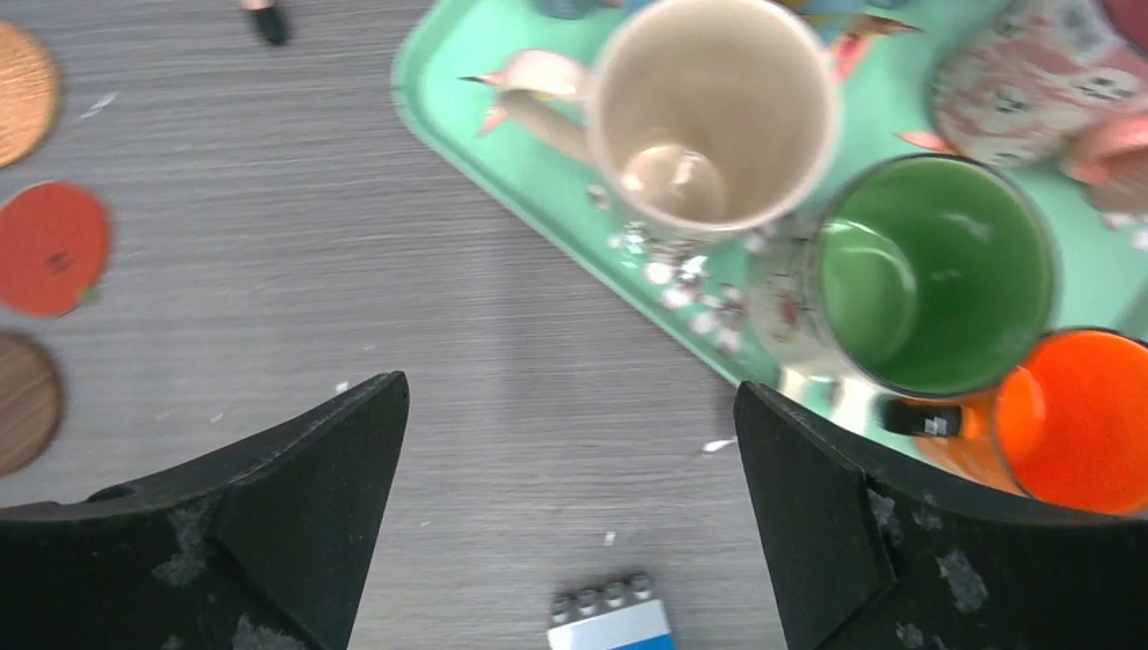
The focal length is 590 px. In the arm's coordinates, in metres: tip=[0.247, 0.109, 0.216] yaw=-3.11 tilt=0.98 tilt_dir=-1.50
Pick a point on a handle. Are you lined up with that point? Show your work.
Handle: pixel (539, 77)
Going straight down, the gripper lands at: (591, 386)
Offset right in the image ~ -0.017 m
Offset up in the image ~ 0.125 m
Image right, in the arm's axes = (cos(yaw), sin(yaw)) = (cos(-3.11), sin(-3.11)) = (-1.000, -0.032)
Image up, in the arm's axes = (-sin(yaw), cos(yaw)) = (0.032, -1.000)
Move = offset right * image right + offset up * image up = -0.017 * (-1.000, -0.032) + 0.125 * (0.032, -1.000) = (0.021, -0.124) m
Target = tip + move = (0.247, 0.109) + (0.021, -0.124) = (0.268, -0.015) m
Length of the move = sqrt(0.021**2 + (-0.124)**2) = 0.126 m
Lined up (within 0.02 m)? 0.126 >= 0.02, so no
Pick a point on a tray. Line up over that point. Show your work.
Tray: pixel (465, 39)
Going straight down, the gripper lands at: (591, 386)
Offset right in the image ~ -0.079 m
Offset up in the image ~ 0.215 m
Image right, in the arm's axes = (cos(yaw), sin(yaw)) = (cos(-3.11), sin(-3.11)) = (-1.000, -0.032)
Image up, in the arm's axes = (-sin(yaw), cos(yaw)) = (0.032, -1.000)
Move = offset right * image right + offset up * image up = -0.079 * (-1.000, -0.032) + 0.215 * (0.032, -1.000) = (0.086, -0.212) m
Target = tip + move = (0.247, 0.109) + (0.086, -0.212) = (0.333, -0.103) m
Length of the move = sqrt(0.086**2 + (-0.212)**2) = 0.229 m
Lined up already (within 0.02 m)? 0.229 >= 0.02, so no
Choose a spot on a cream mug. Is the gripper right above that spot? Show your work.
Cream mug: pixel (707, 95)
Going straight down, the gripper lands at: (591, 386)
Offset right in the image ~ 0.057 m
Offset up in the image ~ 0.139 m
Image right, in the arm's axes = (cos(yaw), sin(yaw)) = (cos(-3.11), sin(-3.11)) = (-1.000, -0.032)
Image up, in the arm's axes = (-sin(yaw), cos(yaw)) = (0.032, -1.000)
Move = offset right * image right + offset up * image up = 0.057 * (-1.000, -0.032) + 0.139 * (0.032, -1.000) = (-0.053, -0.141) m
Target = tip + move = (0.247, 0.109) + (-0.053, -0.141) = (0.194, -0.032) m
Length of the move = sqrt((-0.053)**2 + (-0.141)**2) = 0.151 m
Lined up (within 0.02 m)? 0.151 >= 0.02, so no
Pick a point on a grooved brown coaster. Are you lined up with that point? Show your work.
Grooved brown coaster: pixel (30, 378)
Going straight down, the gripper lands at: (591, 386)
Offset right in the image ~ -0.344 m
Offset up in the image ~ 0.003 m
Image right, in the arm's axes = (cos(yaw), sin(yaw)) = (cos(-3.11), sin(-3.11)) = (-1.000, -0.032)
Image up, in the arm's axes = (-sin(yaw), cos(yaw)) = (0.032, -1.000)
Move = offset right * image right + offset up * image up = -0.344 * (-1.000, -0.032) + 0.003 * (0.032, -1.000) = (0.344, 0.008) m
Target = tip + move = (0.247, 0.109) + (0.344, 0.008) = (0.591, 0.117) m
Length of the move = sqrt(0.344**2 + 0.008**2) = 0.344 m
Lined up (within 0.02 m)? 0.344 >= 0.02, so no
